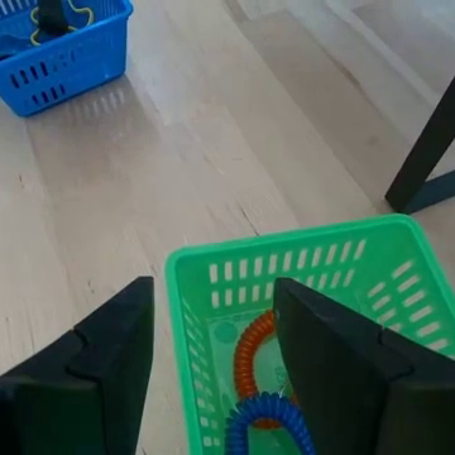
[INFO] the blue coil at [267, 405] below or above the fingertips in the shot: below
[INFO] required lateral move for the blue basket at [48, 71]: left
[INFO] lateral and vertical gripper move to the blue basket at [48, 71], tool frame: left: 0.101 m; up: 0.055 m
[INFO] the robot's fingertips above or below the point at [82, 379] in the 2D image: above
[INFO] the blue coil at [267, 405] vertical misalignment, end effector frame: down: 0.078 m
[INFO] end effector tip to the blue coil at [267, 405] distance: 0.092 m
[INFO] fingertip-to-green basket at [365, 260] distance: 0.121 m
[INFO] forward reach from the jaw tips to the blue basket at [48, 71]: 0.204 m
